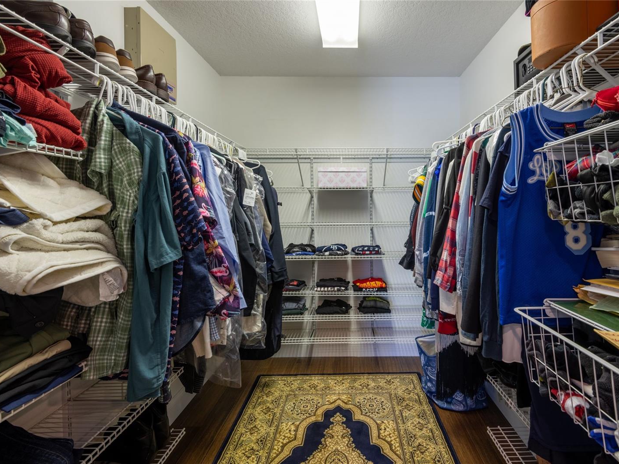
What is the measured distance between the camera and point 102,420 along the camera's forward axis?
1087 millimetres

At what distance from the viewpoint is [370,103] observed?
8.84 feet

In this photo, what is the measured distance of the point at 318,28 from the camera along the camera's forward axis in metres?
2.05

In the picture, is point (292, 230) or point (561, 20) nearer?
point (561, 20)

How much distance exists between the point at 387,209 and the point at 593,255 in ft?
5.97

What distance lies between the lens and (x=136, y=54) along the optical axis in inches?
65.8

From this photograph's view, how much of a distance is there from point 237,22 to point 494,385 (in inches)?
105

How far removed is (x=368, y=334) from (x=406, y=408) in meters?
0.85

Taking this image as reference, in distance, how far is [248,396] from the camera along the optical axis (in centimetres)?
204

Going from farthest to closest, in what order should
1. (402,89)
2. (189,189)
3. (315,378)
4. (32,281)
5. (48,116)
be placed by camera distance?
(402,89) > (315,378) > (189,189) > (48,116) > (32,281)

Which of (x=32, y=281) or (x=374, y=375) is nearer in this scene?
(x=32, y=281)

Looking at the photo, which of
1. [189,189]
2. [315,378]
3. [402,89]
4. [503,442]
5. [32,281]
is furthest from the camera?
[402,89]

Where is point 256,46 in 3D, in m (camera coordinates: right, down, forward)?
(-0.41, -1.48, 2.28)

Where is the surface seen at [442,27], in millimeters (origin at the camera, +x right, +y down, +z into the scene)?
(956, -1464, 1987)

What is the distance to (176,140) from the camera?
1.13 m

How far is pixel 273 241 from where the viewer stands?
1.97 m

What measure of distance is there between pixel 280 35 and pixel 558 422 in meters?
2.65

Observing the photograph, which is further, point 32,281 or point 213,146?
point 213,146

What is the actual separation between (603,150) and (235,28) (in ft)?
7.41

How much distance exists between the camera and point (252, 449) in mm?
1562

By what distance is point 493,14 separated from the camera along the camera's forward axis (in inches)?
72.4

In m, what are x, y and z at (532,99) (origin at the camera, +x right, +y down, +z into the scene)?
(0.99, -0.59, 1.21)

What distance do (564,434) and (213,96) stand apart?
308cm
